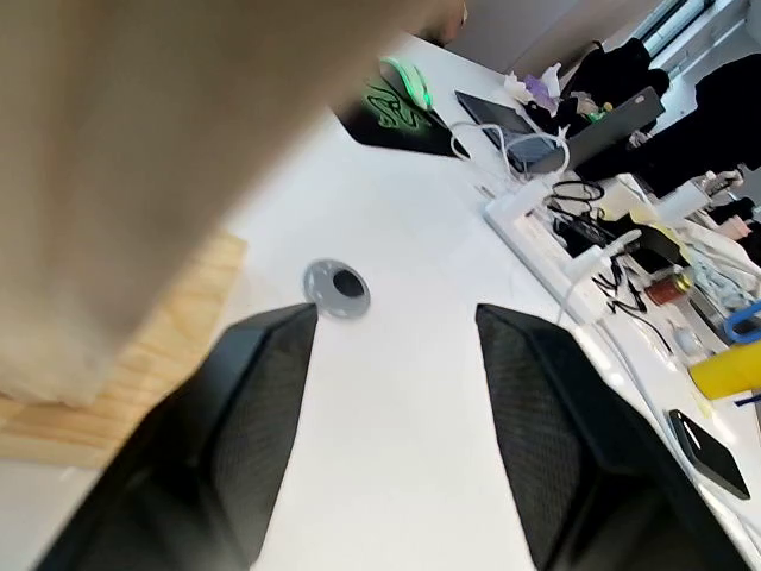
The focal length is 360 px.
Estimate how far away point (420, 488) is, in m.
0.226
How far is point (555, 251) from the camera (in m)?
0.526
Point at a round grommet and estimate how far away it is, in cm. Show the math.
Location: (339, 292)
Edge pixels: (304, 278), (369, 299)
Size in pixels = √((369 - 304)² + (299 - 278)²) = 68 px
Real size ≈ 5.3 cm
Distance = focal length × real size / size in pixels = 360 × 5.3 / 68 = 28.1 cm
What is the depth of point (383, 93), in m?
0.572
